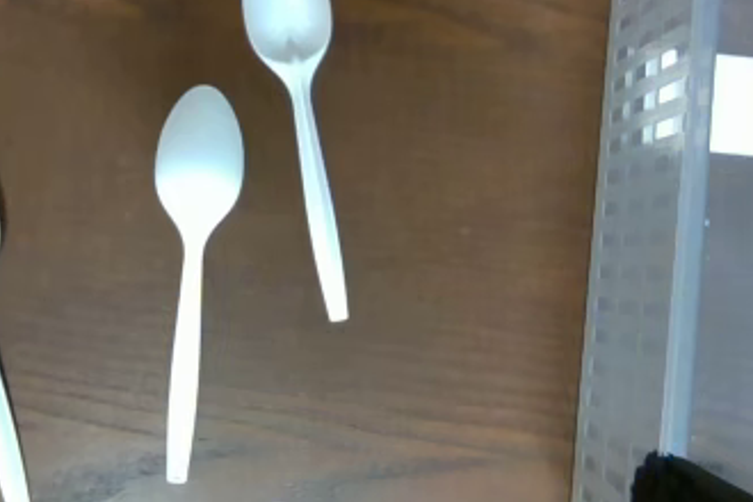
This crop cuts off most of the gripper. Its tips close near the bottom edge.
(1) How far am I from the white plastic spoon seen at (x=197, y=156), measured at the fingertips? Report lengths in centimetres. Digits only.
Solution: 23.2
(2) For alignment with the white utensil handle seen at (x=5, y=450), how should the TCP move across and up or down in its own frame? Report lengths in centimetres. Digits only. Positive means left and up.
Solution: 11.3, -14.5
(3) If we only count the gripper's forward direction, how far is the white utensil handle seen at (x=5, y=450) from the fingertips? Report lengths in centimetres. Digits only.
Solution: 16.7
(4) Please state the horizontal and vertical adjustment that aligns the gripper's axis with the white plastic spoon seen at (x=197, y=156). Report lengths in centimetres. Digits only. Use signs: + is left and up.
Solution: 3.3, -3.7
